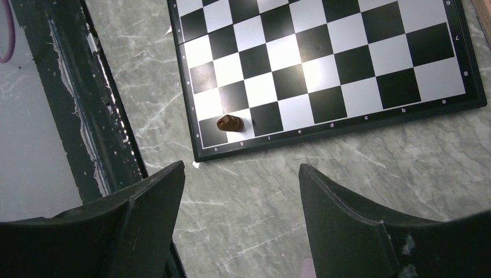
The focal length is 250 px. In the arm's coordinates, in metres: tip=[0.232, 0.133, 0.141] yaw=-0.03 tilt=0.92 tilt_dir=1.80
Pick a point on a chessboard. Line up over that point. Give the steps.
Chessboard: at (322, 69)
Going straight down, the gripper lands at: (283, 156)
Error right in the image ~ 0.042 m
Error up in the image ~ 0.088 m
Image right, in the arm's axes = (cos(yaw), sin(yaw)) = (cos(-0.03), sin(-0.03)) = (1.000, -0.030)
Image up, in the arm's axes = (-sin(yaw), cos(yaw)) = (0.030, 1.000)
Move = error right * image right + error up * image up = 0.042 * (1.000, -0.030) + 0.088 * (0.030, 1.000) = (0.045, 0.087) m
New position = tip + move = (0.232, 0.133) + (0.045, 0.087) = (0.277, 0.220) m
Distance to move = sqrt(0.045**2 + 0.087**2) = 0.098 m
Already lined up (within 0.02 m)? 0.098 >= 0.02, so no
